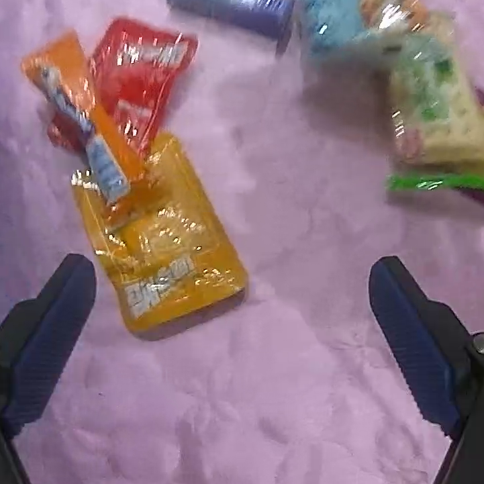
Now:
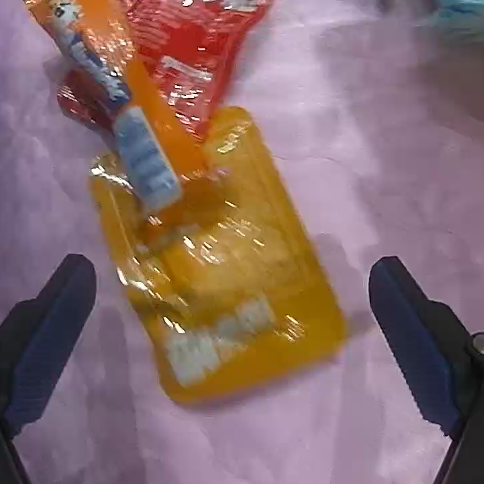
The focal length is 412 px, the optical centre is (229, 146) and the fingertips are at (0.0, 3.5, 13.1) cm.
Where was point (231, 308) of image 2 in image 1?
[167, 264]
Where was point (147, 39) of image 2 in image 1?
[107, 89]
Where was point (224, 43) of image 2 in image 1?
[160, 88]
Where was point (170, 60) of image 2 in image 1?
[124, 103]
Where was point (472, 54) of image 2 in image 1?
[353, 76]
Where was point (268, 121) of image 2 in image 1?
[190, 140]
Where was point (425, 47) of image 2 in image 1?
[308, 76]
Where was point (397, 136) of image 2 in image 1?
[285, 144]
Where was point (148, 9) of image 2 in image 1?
[106, 67]
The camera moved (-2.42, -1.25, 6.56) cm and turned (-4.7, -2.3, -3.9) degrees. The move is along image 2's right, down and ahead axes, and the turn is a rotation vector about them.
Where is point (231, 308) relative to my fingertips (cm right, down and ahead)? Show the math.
Match in image 1: (167, 264)
Lens distortion: small
Without the rotation = (167, 264) rotated by (4.7, 2.3, 3.9) degrees = (178, 224)
Parallax in y = 224 - 308 = -84 px
Pixels from centre = 224 - 146 = 78 px
Depth = (focal length · move down - pixels from centre · move ahead) / parallax = (412 · (-1.25) - 78 · 6.56) / (-84) = (-515 - 511.68) / (-84) = -1026.68 / (-84) = 12.2 cm
Right of the camera ≈ 0.0 cm
Down from the camera ≈ 5.1 cm
From the fingertips = (right, down, depth) - fingertips = (0.0, 5.1, 12.2) - (0.0, 3.5, 13.1) = (0.0, 1.6, -0.9) cm
If I closed now, would that point be between the fingertips? maybe
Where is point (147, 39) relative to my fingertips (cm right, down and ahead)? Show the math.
Match in image 1: (107, 89)
Lens distortion: too large to triangulate
Depth ≈ 14.8 cm
Right of the camera ≈ -3.1 cm
Down from the camera ≈ -4.0 cm
From the fingertips = (right, down, depth) - fingertips = (-3.1, -4.0, 14.8) - (0.0, 3.5, 13.1) = (-3.1, -7.5, 1.7) cm
If I closed now, would that point be between the fingertips? no
